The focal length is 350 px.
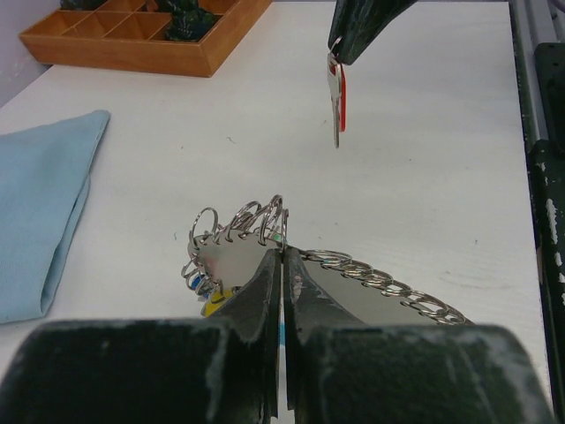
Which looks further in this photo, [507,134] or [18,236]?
[507,134]

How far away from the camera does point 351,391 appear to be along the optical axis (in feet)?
0.097

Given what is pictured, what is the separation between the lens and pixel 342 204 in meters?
0.323

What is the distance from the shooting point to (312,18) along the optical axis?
56.0cm

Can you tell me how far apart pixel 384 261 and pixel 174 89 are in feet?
1.230

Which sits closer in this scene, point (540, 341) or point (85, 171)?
point (540, 341)

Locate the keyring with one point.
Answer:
(380,280)

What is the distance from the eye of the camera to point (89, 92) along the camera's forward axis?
19.87 inches

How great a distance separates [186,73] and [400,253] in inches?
15.52

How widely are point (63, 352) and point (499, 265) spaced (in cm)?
30.4

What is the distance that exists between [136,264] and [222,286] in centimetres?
17.3

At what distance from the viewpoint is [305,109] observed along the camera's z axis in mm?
418

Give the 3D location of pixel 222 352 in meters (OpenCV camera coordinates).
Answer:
(-0.006, 0.013, 0.033)

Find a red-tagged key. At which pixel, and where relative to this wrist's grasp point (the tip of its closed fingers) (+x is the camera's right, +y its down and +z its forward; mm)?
(335, 98), offset (28, -79, 32)

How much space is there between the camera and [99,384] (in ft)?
0.098

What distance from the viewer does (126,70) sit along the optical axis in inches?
20.80

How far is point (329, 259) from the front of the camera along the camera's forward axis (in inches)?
5.66

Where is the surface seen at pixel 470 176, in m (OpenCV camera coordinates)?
(0.174, -0.033, 0.325)

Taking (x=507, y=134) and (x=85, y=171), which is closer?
(x=507, y=134)
